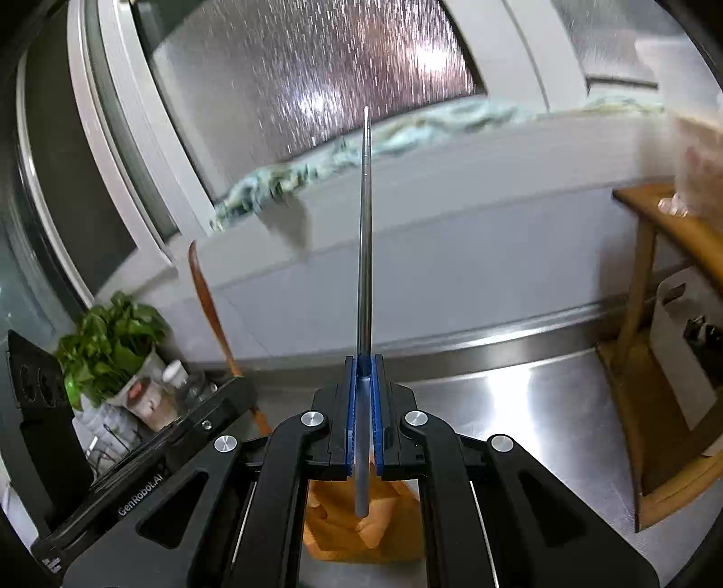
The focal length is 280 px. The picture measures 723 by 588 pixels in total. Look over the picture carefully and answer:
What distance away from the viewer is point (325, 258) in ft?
0.898

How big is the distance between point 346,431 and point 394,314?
0.228m

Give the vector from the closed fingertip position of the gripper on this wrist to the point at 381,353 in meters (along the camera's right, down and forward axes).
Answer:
(0.023, 0.030, 0.198)

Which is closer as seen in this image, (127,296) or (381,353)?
(381,353)

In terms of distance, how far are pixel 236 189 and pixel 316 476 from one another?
285 millimetres

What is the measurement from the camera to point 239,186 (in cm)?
26.3

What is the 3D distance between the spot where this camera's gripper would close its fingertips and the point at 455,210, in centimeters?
15.9

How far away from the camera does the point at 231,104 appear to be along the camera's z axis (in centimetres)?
22.7

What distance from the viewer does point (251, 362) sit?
0.417 m

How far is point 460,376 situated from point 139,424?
716 millimetres

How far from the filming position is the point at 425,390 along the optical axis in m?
0.311

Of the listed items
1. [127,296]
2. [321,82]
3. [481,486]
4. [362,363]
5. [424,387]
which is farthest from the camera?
[127,296]

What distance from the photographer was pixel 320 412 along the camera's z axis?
8.2 cm

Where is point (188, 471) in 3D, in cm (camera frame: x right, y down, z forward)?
(-4.6, 4.6, 5.3)

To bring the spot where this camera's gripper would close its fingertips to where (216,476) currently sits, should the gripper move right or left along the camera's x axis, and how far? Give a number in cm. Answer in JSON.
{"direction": "left", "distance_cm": 3.8}

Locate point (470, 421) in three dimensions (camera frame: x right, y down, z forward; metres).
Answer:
(0.114, 0.130, 0.254)

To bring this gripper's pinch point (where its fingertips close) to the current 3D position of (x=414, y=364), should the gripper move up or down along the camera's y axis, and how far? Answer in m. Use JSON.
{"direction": "down", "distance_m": 0.042}

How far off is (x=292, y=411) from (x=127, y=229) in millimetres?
370

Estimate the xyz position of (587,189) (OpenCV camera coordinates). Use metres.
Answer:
(0.197, -0.094, 0.169)

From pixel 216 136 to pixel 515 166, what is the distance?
31.0 cm

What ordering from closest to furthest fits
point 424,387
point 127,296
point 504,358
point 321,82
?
point 321,82 → point 504,358 → point 424,387 → point 127,296

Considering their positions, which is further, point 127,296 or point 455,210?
point 127,296

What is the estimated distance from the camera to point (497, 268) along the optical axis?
23.9cm

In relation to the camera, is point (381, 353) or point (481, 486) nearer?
point (481, 486)

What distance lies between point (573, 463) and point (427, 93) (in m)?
0.359

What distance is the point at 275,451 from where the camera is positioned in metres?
0.065

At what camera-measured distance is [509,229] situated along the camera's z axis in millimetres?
214
